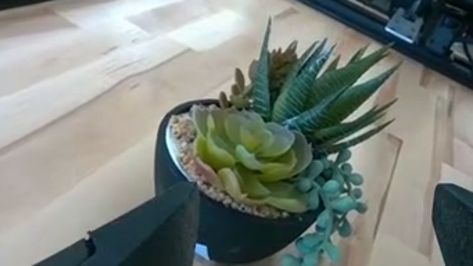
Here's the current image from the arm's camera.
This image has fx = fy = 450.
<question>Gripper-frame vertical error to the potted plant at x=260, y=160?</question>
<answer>down by 3.5 cm</answer>
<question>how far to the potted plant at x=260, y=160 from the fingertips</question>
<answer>about 10.8 cm</answer>
